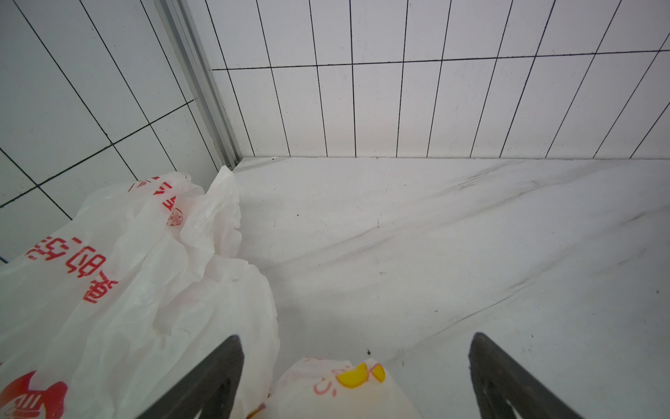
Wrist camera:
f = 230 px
Taking depth into account, pixel (381, 160) and pixel (474, 28) are 20 centimeters apart.
Pixel (110, 96) has a depth from the camera of 27 centimeters.
The camera's distance to pixel (165, 31) comes out to 33 centimeters.
For pixel (418, 388) versus pixel (522, 105), the deeper object is pixel (522, 105).
Seen from the camera, pixel (474, 28) lies further off than pixel (470, 274) by about 10 centimeters.
The z-distance from the camera to pixel (381, 160) is 38 centimeters.
